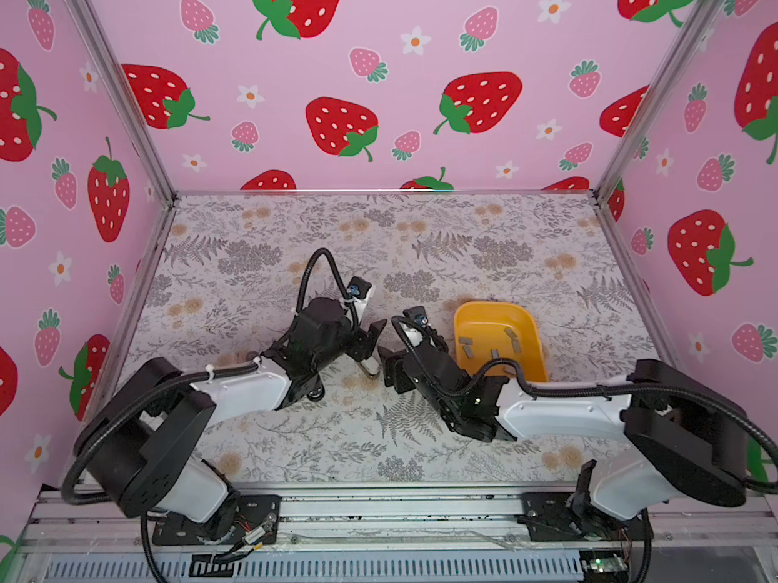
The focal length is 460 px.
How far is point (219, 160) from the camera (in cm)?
119.5
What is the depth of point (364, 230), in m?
1.159
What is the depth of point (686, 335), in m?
0.951
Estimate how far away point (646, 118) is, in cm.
105.8
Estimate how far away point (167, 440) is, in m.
0.446
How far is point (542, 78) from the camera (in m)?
1.025
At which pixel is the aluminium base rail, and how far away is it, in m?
(465, 535), 0.743 m
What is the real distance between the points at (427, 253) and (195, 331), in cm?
55.8
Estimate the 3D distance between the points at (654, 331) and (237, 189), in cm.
109.0
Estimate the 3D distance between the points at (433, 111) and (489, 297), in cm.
45.6
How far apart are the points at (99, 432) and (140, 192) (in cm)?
81.7
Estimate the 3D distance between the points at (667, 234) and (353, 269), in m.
0.709
